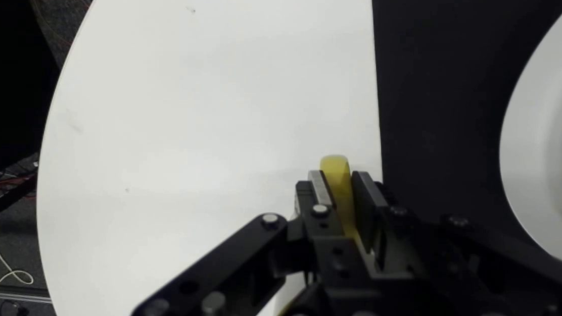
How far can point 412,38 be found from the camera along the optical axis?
0.22 metres

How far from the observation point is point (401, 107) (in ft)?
0.78

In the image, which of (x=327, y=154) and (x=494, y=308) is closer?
(x=494, y=308)

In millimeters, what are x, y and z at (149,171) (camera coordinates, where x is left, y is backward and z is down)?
(117, -306, 12)

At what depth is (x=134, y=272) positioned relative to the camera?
1.236ft

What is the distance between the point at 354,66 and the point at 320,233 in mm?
153

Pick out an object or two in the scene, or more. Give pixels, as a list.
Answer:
- yellow side handle (339, 193)

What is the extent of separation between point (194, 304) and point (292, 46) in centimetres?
18.8

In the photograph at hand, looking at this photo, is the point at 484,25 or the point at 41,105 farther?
the point at 41,105

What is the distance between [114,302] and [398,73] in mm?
400

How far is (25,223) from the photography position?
147.3cm

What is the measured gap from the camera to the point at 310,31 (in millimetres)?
227

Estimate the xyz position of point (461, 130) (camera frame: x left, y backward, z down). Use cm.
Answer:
(-12.2, -23.8, -1.9)

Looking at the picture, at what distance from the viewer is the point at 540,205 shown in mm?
225

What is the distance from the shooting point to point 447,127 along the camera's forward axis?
0.24 metres

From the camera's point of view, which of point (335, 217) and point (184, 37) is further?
point (184, 37)

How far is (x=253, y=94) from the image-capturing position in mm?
254

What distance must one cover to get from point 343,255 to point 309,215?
2.9 cm
